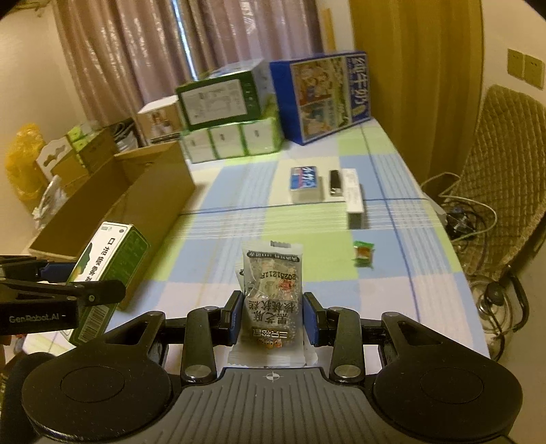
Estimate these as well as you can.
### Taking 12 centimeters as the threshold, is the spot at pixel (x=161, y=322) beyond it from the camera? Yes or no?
No

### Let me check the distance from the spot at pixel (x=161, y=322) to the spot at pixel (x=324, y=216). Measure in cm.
Just about 38.8 centimeters.

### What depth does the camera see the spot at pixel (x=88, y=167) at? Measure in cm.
I'd estimate 107.0 centimeters.

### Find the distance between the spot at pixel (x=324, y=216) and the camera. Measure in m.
The camera is 0.442 meters from the spot at pixel (x=324, y=216).

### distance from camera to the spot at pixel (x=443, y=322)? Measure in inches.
Close to 10.3 inches.

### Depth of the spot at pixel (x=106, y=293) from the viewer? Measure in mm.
It's roughly 160 millimeters from the lens.

